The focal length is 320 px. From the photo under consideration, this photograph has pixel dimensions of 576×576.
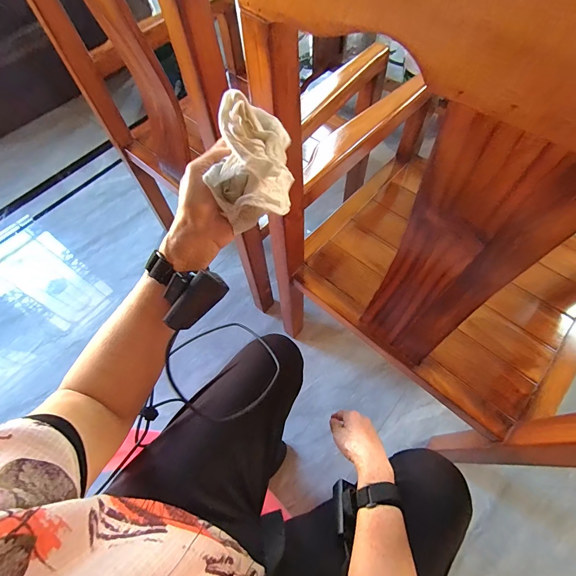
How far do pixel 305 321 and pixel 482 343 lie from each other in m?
0.56

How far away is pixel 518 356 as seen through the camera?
61.8cm

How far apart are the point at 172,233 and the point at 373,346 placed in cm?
47.6

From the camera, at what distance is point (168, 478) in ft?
1.49

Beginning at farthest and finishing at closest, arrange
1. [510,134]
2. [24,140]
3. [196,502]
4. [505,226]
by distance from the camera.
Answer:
[24,140], [196,502], [505,226], [510,134]

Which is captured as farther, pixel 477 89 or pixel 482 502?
pixel 482 502

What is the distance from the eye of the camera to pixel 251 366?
20.86 inches

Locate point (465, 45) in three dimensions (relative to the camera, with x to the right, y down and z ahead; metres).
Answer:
(0.115, -0.156, 0.206)

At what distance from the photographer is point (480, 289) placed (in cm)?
41.7

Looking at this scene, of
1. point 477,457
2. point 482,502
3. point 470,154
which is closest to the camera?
point 470,154

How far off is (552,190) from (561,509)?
994mm

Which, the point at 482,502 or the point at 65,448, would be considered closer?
the point at 65,448

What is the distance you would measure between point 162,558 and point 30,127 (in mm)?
2013

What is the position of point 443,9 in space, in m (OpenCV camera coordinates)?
(0.097, -0.174, 0.201)

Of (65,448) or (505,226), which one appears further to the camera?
(505,226)

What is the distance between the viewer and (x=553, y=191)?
0.25 m

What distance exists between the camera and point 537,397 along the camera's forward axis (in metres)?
0.58

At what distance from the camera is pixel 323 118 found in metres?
0.68

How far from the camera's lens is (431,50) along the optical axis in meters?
0.22

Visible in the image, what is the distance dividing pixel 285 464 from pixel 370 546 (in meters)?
0.55

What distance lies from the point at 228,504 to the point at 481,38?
1.867ft

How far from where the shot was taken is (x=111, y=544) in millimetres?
239

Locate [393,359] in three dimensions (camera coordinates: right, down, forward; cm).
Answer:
(21.6, 14.6, 65.6)
